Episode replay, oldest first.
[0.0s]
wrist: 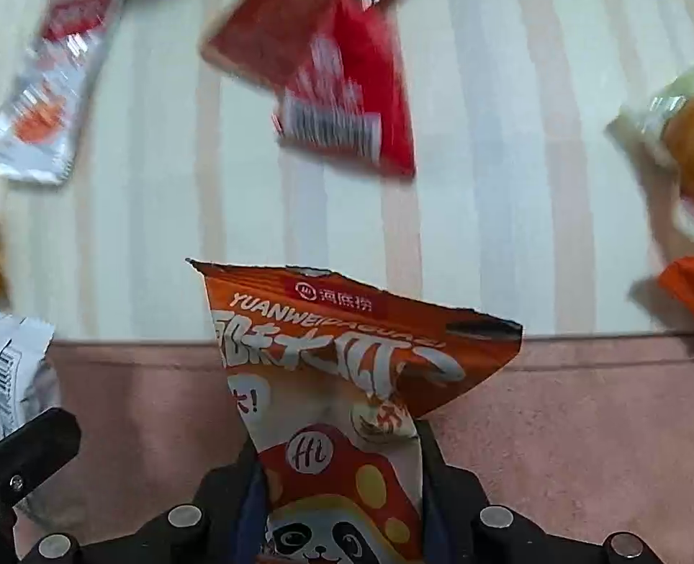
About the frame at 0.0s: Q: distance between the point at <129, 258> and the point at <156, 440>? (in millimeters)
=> 110
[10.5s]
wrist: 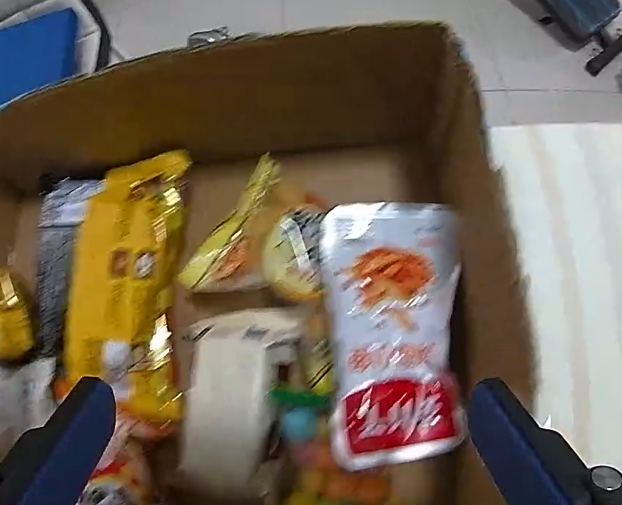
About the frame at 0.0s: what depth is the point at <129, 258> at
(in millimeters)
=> 241
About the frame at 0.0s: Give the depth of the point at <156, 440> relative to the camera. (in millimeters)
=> 238
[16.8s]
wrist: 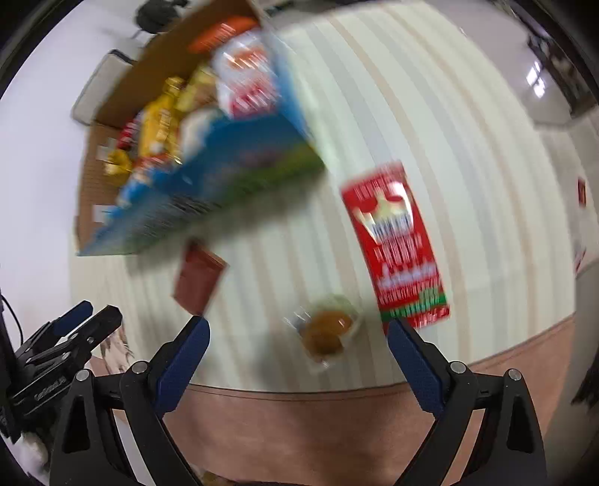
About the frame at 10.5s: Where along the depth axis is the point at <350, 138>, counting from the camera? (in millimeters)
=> 259
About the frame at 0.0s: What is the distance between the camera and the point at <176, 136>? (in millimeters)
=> 229
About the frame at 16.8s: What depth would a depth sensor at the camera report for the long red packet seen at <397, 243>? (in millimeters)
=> 175
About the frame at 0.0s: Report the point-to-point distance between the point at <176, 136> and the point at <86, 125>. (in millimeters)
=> 82
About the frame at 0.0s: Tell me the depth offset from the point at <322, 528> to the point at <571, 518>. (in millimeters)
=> 98
